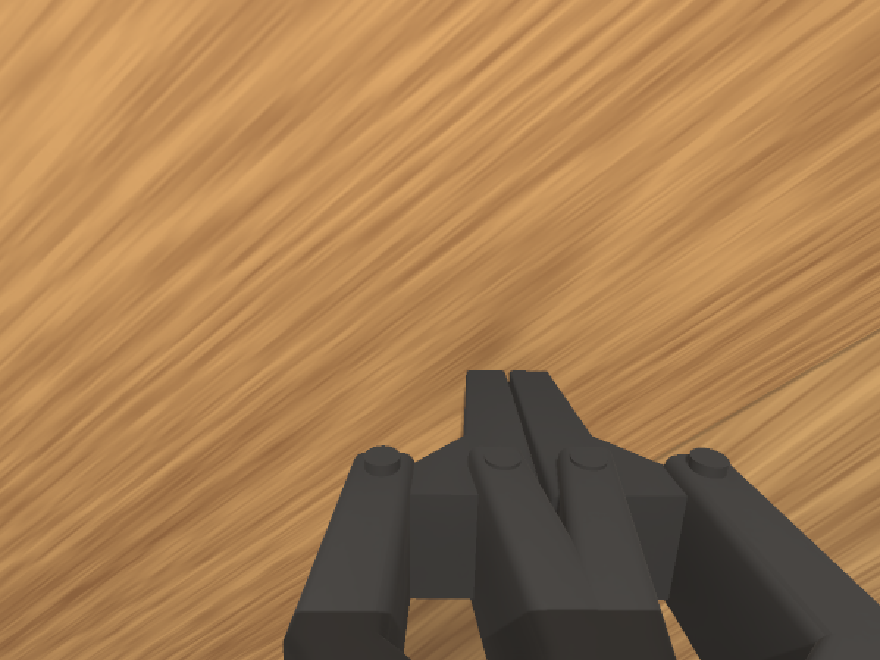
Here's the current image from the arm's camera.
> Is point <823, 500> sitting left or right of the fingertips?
Right.
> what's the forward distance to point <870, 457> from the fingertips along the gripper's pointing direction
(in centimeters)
3.0 centimeters.
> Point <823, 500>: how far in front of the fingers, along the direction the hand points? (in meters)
0.033 meters.
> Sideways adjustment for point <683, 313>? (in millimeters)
Right by 33 millimeters.
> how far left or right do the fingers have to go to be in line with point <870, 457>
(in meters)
Right by 0.097 meters.
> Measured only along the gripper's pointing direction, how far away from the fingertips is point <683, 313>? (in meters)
0.006 meters.
